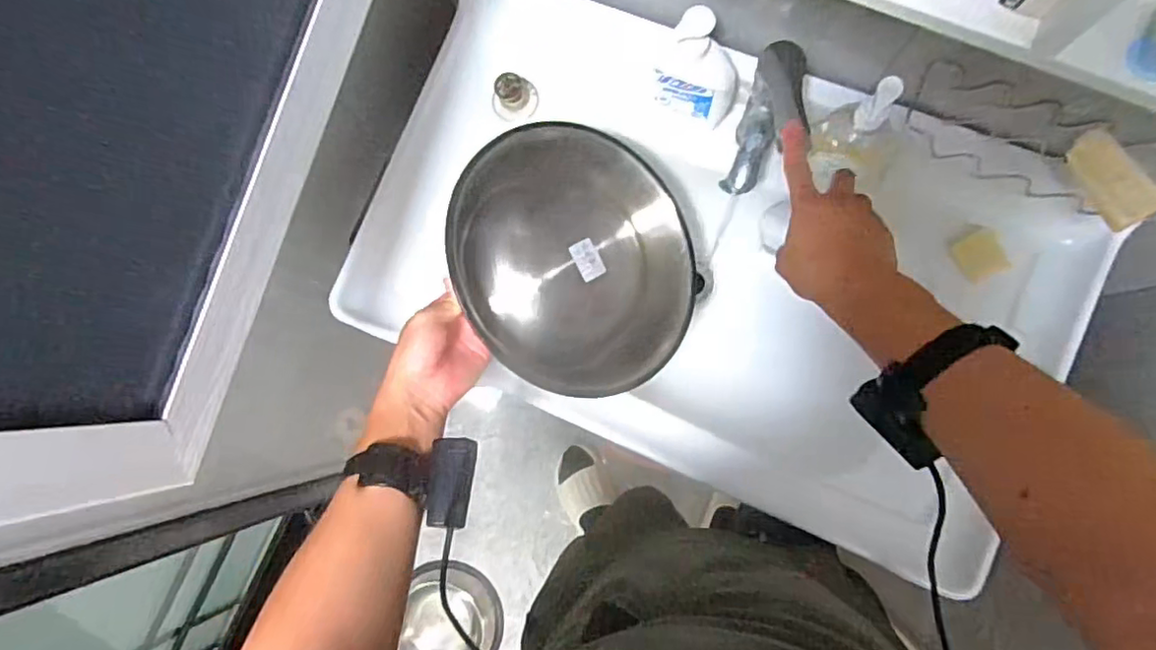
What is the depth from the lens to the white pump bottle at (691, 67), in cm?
67.8
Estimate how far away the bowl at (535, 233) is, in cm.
64.9
